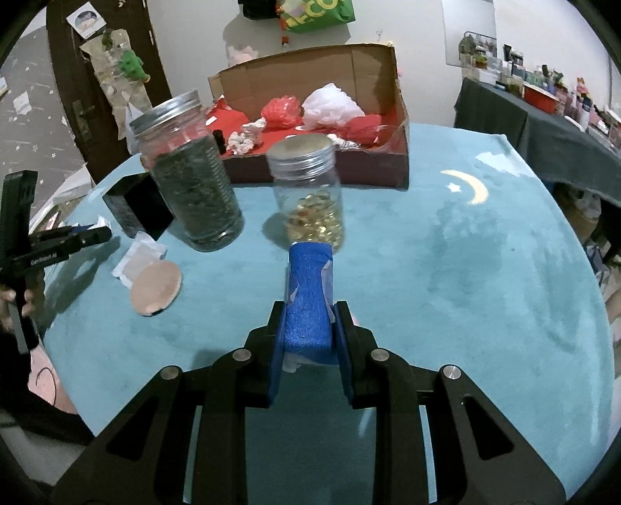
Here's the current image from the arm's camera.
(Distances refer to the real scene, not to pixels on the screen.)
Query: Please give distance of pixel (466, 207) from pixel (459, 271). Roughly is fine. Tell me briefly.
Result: Going straight from pixel (466, 207) to pixel (459, 271) covers 8 centimetres.
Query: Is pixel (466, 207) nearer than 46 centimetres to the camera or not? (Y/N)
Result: Y
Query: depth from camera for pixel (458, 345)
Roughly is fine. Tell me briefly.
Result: Looking through the camera, pixel (458, 345) is about 11 centimetres away.
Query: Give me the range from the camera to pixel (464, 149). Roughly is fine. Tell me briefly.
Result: Pixel (464, 149) lies at roughly 27 centimetres from the camera.
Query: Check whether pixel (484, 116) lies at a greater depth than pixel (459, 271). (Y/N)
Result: Y
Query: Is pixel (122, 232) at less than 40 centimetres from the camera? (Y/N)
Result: Y
